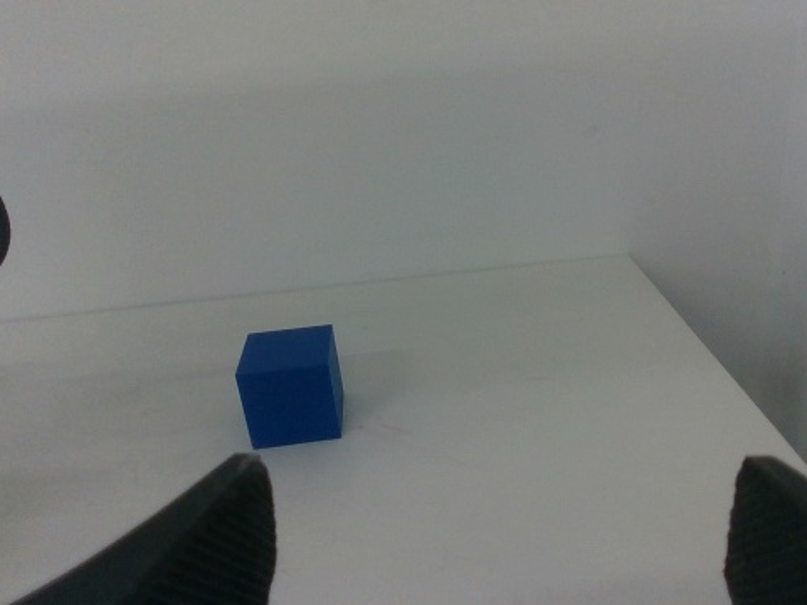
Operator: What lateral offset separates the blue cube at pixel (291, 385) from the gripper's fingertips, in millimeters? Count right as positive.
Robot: -104
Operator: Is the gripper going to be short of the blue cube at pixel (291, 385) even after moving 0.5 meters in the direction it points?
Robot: no
